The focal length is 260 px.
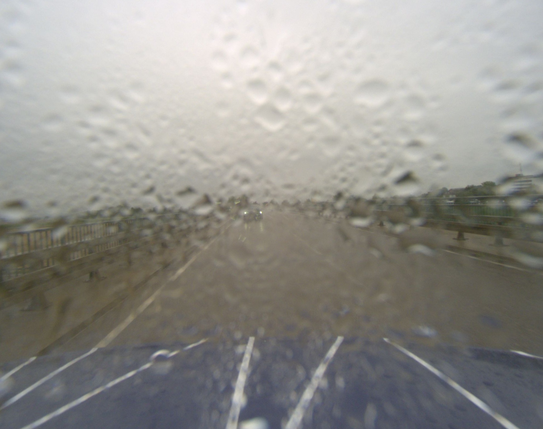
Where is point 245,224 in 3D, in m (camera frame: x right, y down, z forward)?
(-2.01, 0.77, 19.31)

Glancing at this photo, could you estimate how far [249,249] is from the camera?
9240mm

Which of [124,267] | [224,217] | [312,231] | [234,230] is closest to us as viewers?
[124,267]

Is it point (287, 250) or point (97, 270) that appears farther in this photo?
point (287, 250)

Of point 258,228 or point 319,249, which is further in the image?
point 258,228

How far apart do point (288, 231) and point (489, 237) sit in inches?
329

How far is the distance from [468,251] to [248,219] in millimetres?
18772

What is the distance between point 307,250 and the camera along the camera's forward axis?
8.97 metres

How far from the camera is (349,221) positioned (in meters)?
18.9

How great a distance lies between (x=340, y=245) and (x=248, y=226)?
31.5 feet

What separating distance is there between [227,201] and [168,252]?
226ft

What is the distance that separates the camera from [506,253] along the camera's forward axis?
24.2 ft

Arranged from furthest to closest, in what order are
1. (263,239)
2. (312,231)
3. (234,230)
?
(234,230) → (312,231) → (263,239)

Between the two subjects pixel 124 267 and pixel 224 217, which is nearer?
pixel 124 267

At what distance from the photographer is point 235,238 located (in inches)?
494

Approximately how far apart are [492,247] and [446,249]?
1078 mm

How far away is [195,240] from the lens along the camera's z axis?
11.5 meters

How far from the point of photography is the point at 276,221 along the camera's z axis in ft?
68.2

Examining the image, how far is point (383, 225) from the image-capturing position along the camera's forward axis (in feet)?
47.2

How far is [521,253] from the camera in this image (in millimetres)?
7212

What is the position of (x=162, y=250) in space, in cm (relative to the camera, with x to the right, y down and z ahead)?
(-375, 124, 875)

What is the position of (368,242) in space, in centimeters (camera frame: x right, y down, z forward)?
(359, 104, 1023)

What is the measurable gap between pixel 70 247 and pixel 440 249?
1023cm
